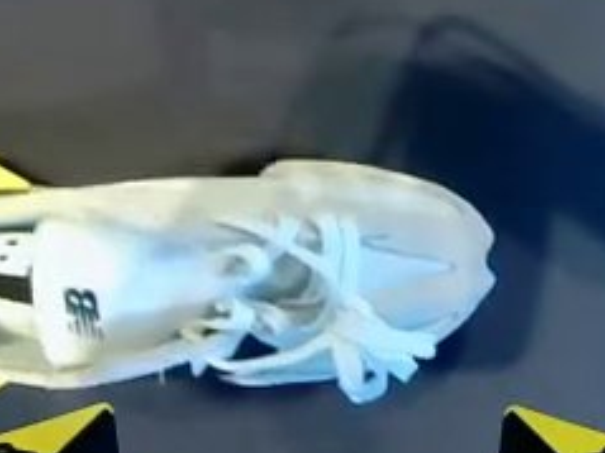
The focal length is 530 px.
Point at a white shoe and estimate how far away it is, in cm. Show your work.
Position in the image: (335, 264)
Opposite edges: (166, 367), (174, 180)
Size in pixels = √((174 - 166)² + (367 - 180)²) = 187 px
True size ≈ 7.0 cm
Depth = focal length × true size / size in pixels = 530 × 7.0 / 187 = 19.8 cm
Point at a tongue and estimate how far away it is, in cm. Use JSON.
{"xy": [115, 289], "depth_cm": 17.3}
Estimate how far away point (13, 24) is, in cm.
25.6
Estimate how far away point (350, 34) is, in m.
0.29
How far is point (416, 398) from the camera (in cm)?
29.9
